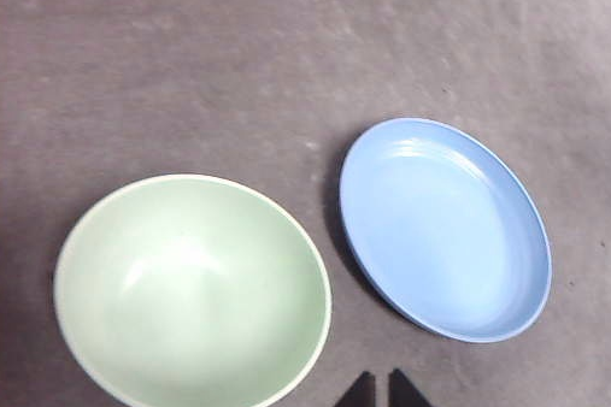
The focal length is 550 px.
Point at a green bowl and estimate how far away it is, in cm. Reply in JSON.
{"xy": [193, 290], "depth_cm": 33.3}
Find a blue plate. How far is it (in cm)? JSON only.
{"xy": [447, 236], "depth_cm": 45.1}
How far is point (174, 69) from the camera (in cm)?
39.8
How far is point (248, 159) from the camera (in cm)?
39.5
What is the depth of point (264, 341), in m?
0.323
